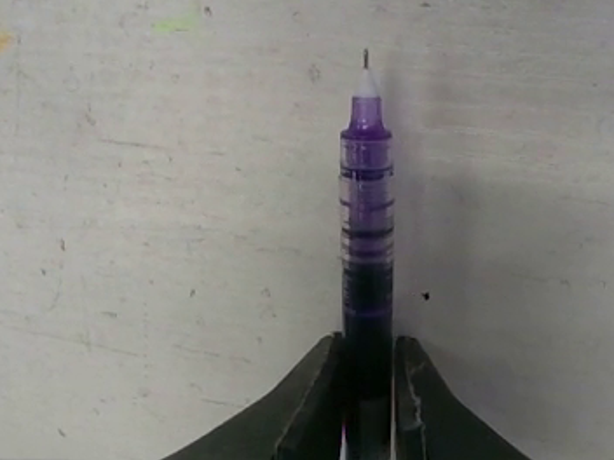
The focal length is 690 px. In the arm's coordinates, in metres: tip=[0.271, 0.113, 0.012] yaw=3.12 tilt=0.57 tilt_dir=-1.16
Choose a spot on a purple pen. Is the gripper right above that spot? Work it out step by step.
Purple pen: at (365, 142)
Where the gripper would land: (369, 354)
Error right in the image ≈ 0.003 m
Error up in the image ≈ 0.049 m
Image right, in the arm's axes = (cos(yaw), sin(yaw)) = (cos(3.12), sin(3.12)) = (-1.000, 0.022)
Image up, in the arm's axes = (-sin(yaw), cos(yaw)) = (-0.022, -1.000)
Move = error right × image right + error up × image up = 0.003 × (-1.000, 0.022) + 0.049 × (-0.022, -1.000) = (-0.004, -0.049) m
Goal = tip + move = (0.271, 0.113) + (-0.004, -0.049) = (0.267, 0.064) m
Distance to move = √((-0.004)² + (-0.049)²) = 0.049 m
Lined up (within 0.02 m)? 0.049 ≥ 0.02, so no
